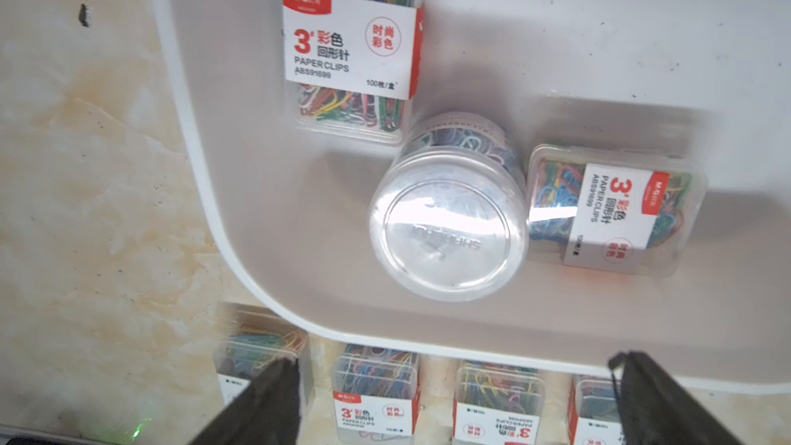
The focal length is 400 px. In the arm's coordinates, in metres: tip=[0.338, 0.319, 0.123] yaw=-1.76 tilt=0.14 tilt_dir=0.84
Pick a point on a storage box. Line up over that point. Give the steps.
Storage box: at (498, 337)
Going straight down, the gripper lands at: (475, 241)
Offset right in the image ~ 0.010 m
Offset up in the image ~ -0.035 m
Image right, in the arm's axes = (cos(yaw), sin(yaw)) = (cos(-1.76), sin(-1.76)) = (-0.188, -0.982)
Image up, in the arm's axes = (-sin(yaw), cos(yaw)) = (0.982, -0.188)
Move = offset right * image right + offset up * image up = 0.010 * (-0.188, -0.982) + (-0.035) * (0.982, -0.188) = (-0.036, -0.003) m
Target = tip + move = (0.338, 0.319) + (-0.036, -0.003) = (0.302, 0.316) m
Distance to move = sqrt((-0.036)**2 + (-0.003)**2) = 0.036 m
Lined up already (within 0.02 m)? 0.036 >= 0.02, so no
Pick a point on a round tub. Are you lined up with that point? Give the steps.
Round tub: at (448, 232)
Going straight down, the gripper lands at: (475, 241)
Offset right in the image ~ -0.011 m
Offset up in the image ~ 0.004 m
Image right, in the arm's axes = (cos(yaw), sin(yaw)) = (cos(-1.76), sin(-1.76)) = (-0.188, -0.982)
Image up, in the arm's axes = (-sin(yaw), cos(yaw)) = (0.982, -0.188)
Move = offset right * image right + offset up * image up = -0.011 * (-0.188, -0.982) + 0.004 * (0.982, -0.188) = (0.006, 0.010) m
Target = tip + move = (0.338, 0.319) + (0.006, 0.010) = (0.344, 0.329) m
Distance to move = sqrt(0.006**2 + 0.010**2) = 0.012 m
Lined up (within 0.02 m)? 0.012 < 0.02, so yes
